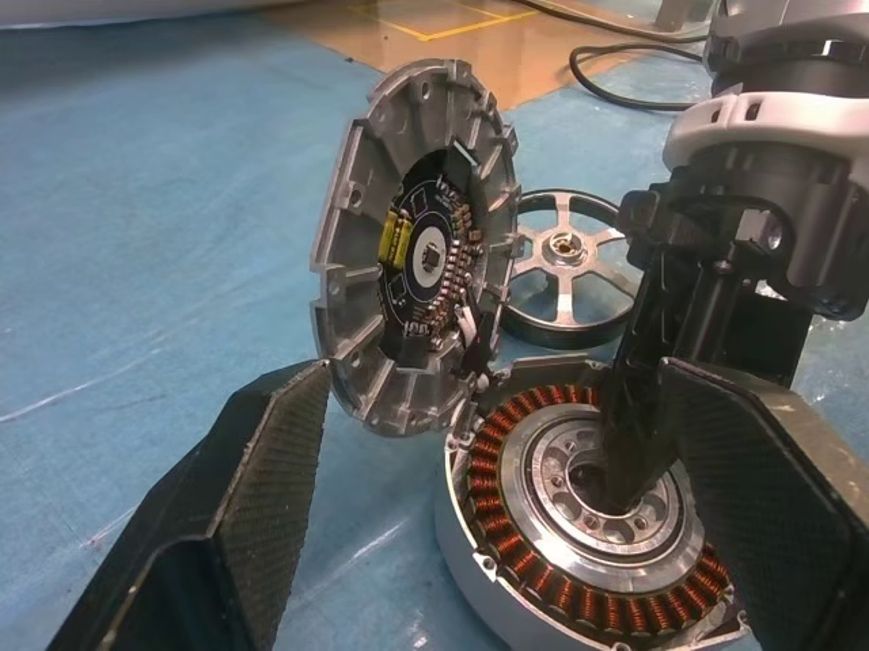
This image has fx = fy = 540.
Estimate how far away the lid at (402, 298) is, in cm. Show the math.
Physical span ~ 8.5 cm
Edge pixels: (369, 428), (465, 63)
Span in pixels = sqrt((465 - 369)**2 + (428 - 63)**2) = 377 px
Depth = focal length * physical span / span in pixels = 540 * 8.5 / 377 = 12.2 cm
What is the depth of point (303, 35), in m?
0.508
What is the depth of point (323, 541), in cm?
15.9
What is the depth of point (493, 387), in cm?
17.0
